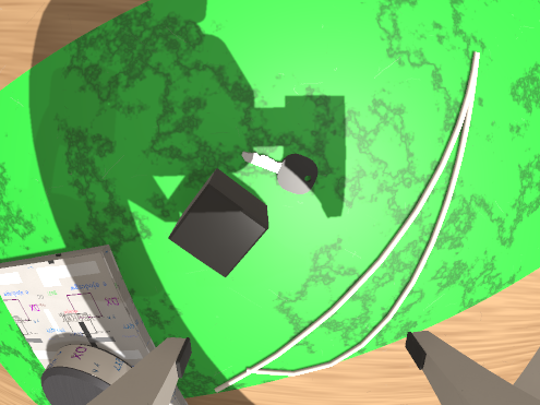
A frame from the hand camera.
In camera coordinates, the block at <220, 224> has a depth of 155 mm.
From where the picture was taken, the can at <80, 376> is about 178 mm away.
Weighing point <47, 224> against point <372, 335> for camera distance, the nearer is point <47, 224>.
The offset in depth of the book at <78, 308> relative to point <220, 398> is -48 mm.
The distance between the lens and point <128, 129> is 174 mm.
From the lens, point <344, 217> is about 195 mm away.
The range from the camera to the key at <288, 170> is 181 mm.
